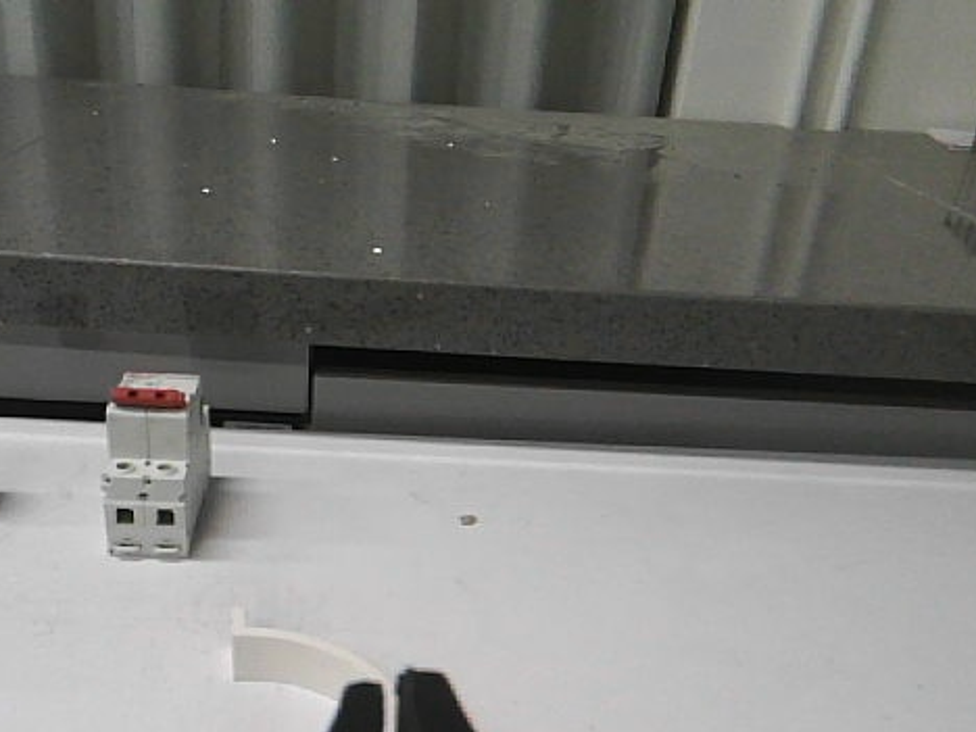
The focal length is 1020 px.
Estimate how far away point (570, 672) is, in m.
0.415
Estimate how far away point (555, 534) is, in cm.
51.0
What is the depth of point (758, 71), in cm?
112.4
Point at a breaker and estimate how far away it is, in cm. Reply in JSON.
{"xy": [157, 474], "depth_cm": 44.7}
